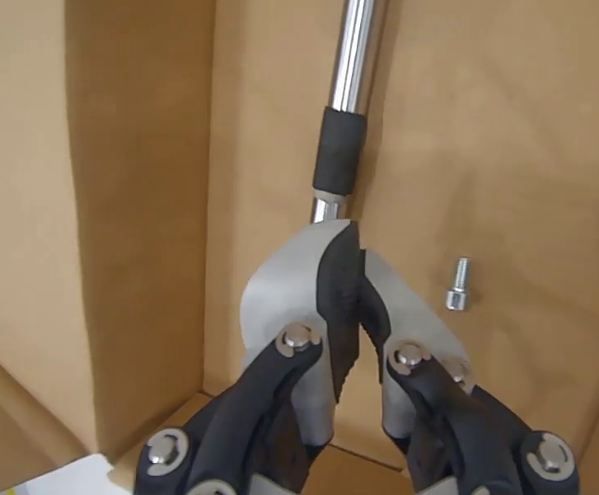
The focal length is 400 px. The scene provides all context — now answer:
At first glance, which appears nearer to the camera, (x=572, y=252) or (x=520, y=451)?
(x=520, y=451)

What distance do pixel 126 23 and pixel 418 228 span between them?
0.464 ft

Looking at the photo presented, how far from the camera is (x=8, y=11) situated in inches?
6.14

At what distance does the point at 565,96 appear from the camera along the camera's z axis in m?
0.131

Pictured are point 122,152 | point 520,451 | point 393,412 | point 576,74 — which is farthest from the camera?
point 122,152

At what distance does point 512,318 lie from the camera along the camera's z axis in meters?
0.155

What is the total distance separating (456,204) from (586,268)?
0.177 feet

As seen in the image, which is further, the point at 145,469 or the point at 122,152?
the point at 122,152

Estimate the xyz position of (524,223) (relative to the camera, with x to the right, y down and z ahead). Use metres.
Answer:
(0.087, -0.009, 0.146)

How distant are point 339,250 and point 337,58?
8.1 cm

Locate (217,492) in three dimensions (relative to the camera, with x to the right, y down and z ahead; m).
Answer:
(-0.013, 0.040, 0.063)

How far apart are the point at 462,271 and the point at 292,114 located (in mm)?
99

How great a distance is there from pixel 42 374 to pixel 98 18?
16.6cm

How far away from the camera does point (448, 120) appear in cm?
15.0

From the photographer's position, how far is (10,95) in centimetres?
16.6

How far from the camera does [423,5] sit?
0.145 meters

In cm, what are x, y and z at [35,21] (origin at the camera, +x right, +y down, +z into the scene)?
(-9.7, -8.3, 14.7)

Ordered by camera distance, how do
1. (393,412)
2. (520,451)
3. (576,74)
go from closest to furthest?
(520,451) < (393,412) < (576,74)

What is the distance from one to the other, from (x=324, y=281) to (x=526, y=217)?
0.090m

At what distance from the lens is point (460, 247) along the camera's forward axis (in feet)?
0.518

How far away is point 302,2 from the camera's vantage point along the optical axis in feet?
0.529

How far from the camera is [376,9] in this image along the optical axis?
14.6 centimetres

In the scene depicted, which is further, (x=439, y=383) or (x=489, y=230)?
(x=489, y=230)
